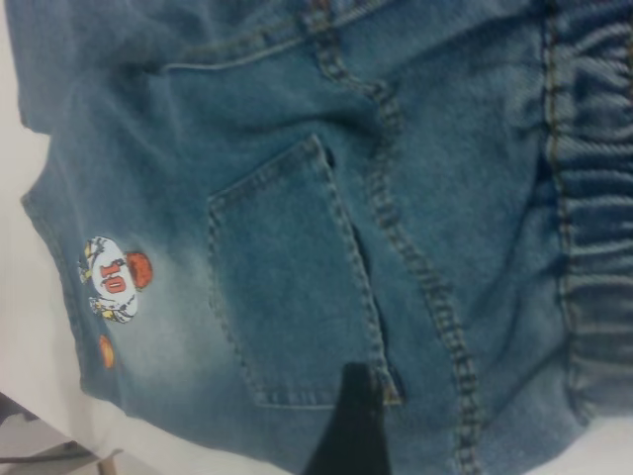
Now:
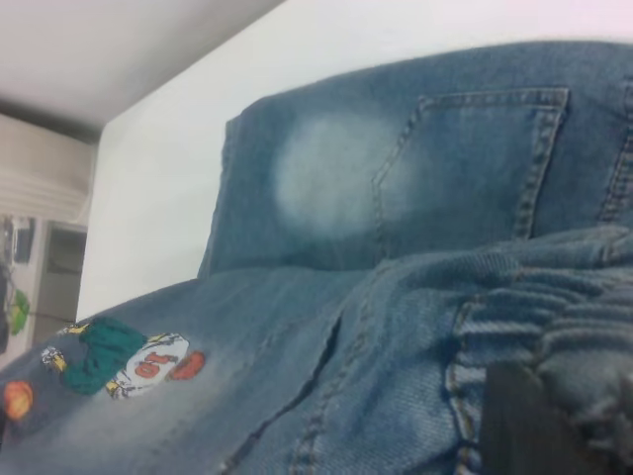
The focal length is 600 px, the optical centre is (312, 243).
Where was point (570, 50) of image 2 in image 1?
out of view
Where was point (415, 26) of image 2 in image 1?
out of view
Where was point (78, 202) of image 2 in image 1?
out of view
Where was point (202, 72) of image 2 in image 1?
out of view
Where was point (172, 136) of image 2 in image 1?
out of view
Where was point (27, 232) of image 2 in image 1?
out of view
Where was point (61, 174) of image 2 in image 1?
out of view
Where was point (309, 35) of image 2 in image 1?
out of view
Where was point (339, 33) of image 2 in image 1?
out of view
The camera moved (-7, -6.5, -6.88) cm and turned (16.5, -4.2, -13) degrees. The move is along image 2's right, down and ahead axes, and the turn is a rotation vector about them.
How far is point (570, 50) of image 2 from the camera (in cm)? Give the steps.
Same point in image 1: out of view, so can't triangulate
Depth: about 34.0 cm
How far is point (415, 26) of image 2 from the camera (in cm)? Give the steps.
Same point in image 1: out of view, so can't triangulate
Depth: about 44.6 cm
